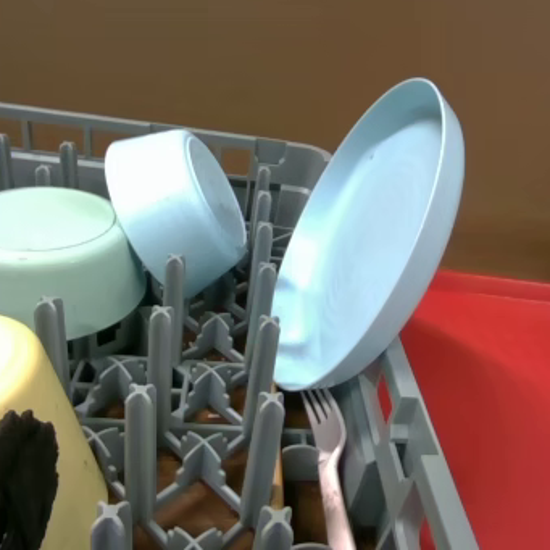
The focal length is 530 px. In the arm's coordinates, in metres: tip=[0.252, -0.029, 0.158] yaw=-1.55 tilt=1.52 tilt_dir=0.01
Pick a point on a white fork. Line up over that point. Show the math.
White fork: pixel (328, 444)
Going straight down, the gripper lands: below the picture
Offset right in the picture ≈ 0.035 m
Offset up in the picture ≈ 0.130 m
Picture right, in the arm's axes = (cos(yaw), sin(yaw)) = (cos(-1.55), sin(-1.55)) = (0.021, -1.000)
Picture up, in the arm's axes = (-sin(yaw), cos(yaw)) = (1.000, 0.021)
Move = offset right · picture right + offset up · picture up = 0.035 · (0.021, -1.000) + 0.130 · (1.000, 0.021) = (0.131, -0.032) m
Goal = tip + move = (0.252, -0.029) + (0.131, -0.032) = (0.383, -0.061) m
Length of the move = √(0.131² + (-0.032)²) = 0.135 m
Lined up to begin with (within 0.02 m)? 0.135 ≥ 0.02, so no
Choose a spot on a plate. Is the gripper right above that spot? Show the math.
Plate: pixel (378, 234)
Going straight down, the gripper lands: below the picture
Offset right in the picture ≈ 0.048 m
Offset up in the picture ≈ 0.209 m
Picture right, in the arm's axes = (cos(yaw), sin(yaw)) = (cos(-1.55), sin(-1.55)) = (0.021, -1.000)
Picture up, in the arm's axes = (-sin(yaw), cos(yaw)) = (1.000, 0.021)
Move = offset right · picture right + offset up · picture up = 0.048 · (0.021, -1.000) + 0.209 · (1.000, 0.021) = (0.210, -0.044) m
Goal = tip + move = (0.252, -0.029) + (0.210, -0.044) = (0.462, -0.073) m
Length of the move = √(0.210² + (-0.044)²) = 0.215 m
Lined up (within 0.02 m)? 0.215 ≥ 0.02, so no
